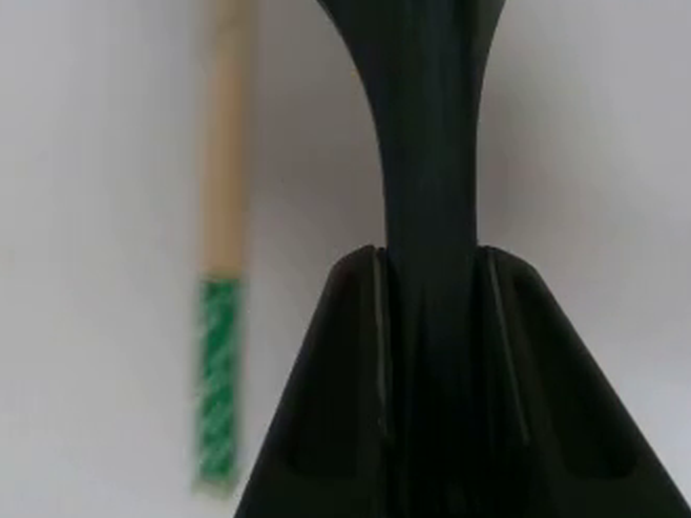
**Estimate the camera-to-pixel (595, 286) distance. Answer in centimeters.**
approx. 23 centimeters

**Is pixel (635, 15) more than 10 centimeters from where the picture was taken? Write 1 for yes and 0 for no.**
1

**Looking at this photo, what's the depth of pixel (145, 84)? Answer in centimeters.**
approx. 25 centimeters

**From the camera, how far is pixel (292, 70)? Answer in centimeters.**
approx. 24 centimeters

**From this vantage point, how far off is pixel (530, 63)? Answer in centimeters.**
approx. 23 centimeters

